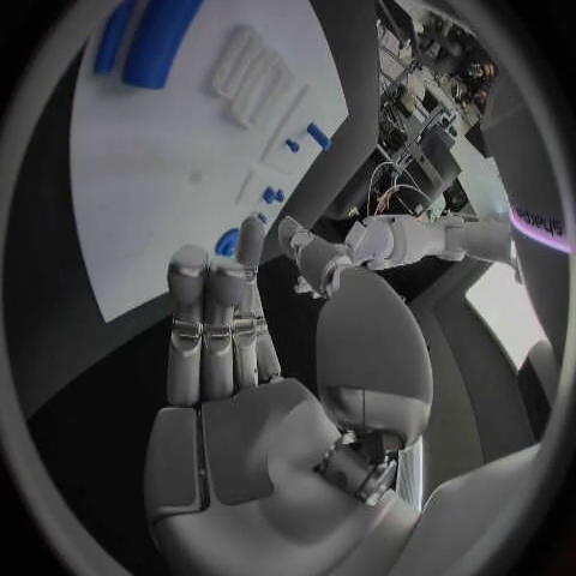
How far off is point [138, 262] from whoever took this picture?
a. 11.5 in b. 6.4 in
b. 6.4 in
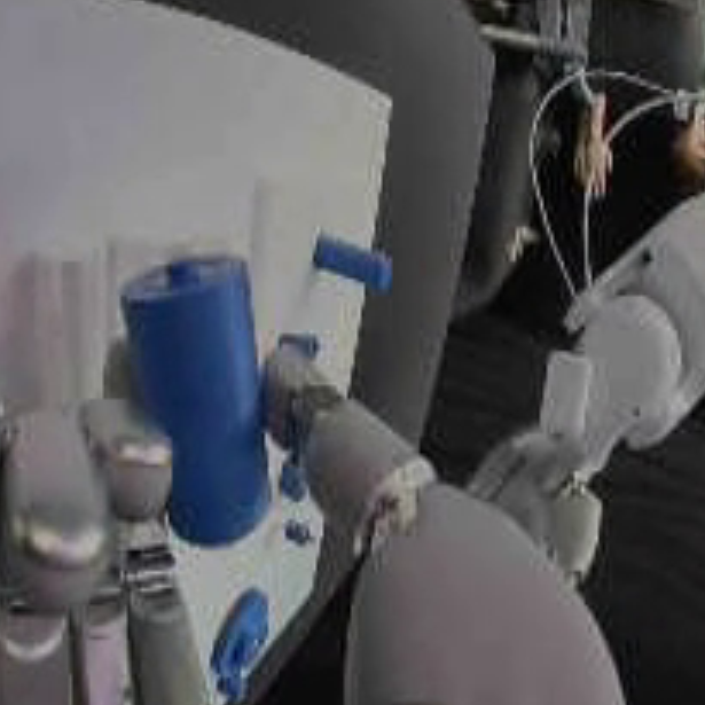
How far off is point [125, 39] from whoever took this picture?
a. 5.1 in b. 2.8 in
a. 5.1 in
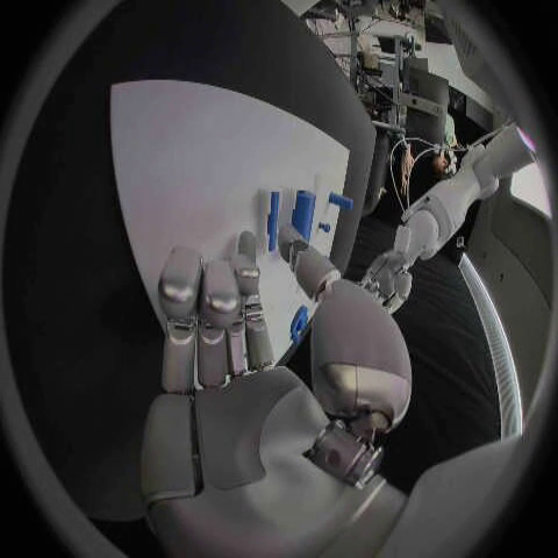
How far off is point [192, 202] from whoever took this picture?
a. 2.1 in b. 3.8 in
b. 3.8 in
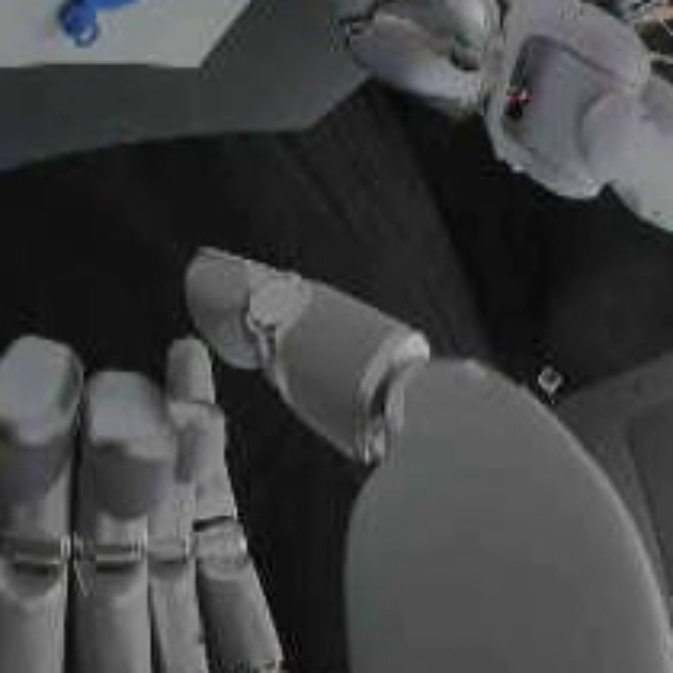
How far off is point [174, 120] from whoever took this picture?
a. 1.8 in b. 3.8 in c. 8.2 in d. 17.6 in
d. 17.6 in
